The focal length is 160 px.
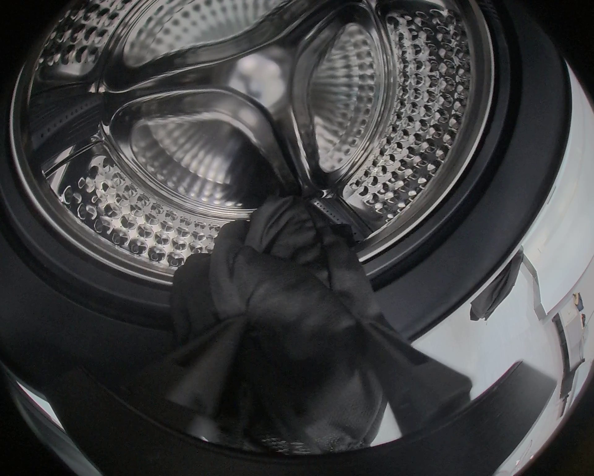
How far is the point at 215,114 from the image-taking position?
184 millimetres

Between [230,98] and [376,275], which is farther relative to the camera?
[230,98]

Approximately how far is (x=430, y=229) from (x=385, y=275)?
5.8 centimetres

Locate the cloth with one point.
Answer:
(290, 310)

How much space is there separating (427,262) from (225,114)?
30.2 centimetres

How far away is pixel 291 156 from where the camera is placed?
26.6 cm

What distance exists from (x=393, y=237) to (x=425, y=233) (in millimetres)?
29

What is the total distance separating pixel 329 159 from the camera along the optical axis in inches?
11.81

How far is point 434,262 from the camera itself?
0.10 metres

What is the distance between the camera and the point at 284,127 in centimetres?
22.3

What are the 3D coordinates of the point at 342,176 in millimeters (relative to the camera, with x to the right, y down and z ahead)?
(98, -131, 326)

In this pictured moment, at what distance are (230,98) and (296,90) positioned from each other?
0.09m

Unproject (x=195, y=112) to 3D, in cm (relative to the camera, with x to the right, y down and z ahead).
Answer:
(-14.6, -18.0, 17.2)

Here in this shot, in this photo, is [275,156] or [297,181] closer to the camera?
[275,156]

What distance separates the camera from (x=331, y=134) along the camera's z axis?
0.867ft

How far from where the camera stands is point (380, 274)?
4.76 inches

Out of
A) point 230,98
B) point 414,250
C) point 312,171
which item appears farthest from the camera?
point 312,171

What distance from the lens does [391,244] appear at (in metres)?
0.13
